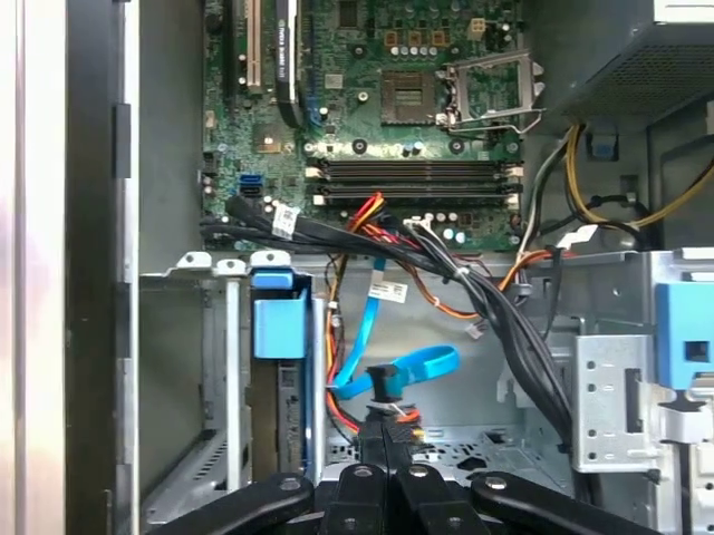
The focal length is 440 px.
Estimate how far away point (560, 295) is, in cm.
27.6
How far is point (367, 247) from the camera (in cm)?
27.2
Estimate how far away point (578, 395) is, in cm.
19.4
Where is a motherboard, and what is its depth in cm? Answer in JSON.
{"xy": [340, 100], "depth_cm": 34.1}
